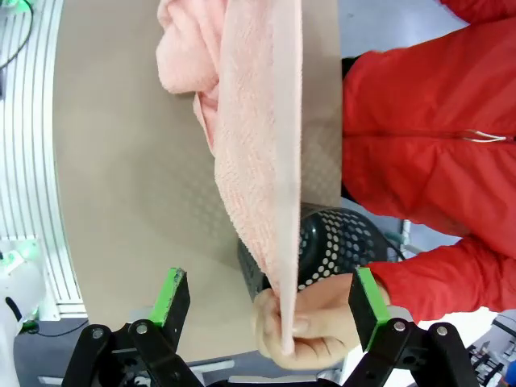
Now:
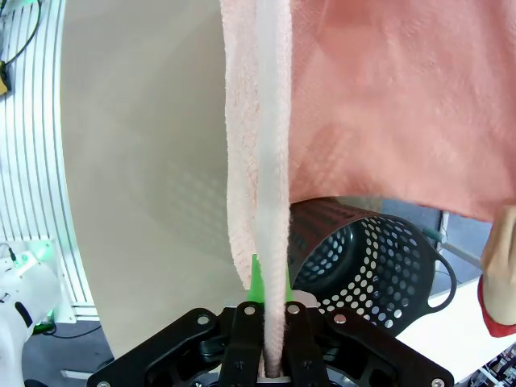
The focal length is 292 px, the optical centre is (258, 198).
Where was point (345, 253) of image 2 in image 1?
[309, 247]
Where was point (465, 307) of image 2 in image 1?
hidden
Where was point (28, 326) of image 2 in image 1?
[18, 320]
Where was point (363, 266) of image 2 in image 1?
[325, 258]
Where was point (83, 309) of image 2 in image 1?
[68, 306]
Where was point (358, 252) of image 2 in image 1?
[320, 246]
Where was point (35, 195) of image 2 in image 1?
[23, 197]
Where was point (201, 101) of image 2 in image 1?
[184, 113]
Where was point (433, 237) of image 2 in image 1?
[396, 240]
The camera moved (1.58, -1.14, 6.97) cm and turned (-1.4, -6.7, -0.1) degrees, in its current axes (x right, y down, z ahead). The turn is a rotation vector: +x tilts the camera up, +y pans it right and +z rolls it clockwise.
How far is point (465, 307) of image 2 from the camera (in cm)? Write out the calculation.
In image 1: hidden, so can't triangulate
Depth by eye ≈ 73.9 cm
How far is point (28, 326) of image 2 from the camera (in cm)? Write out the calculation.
In image 1: (18, 320)
Lens distortion: too large to triangulate
Depth by eye ≈ 42.7 cm
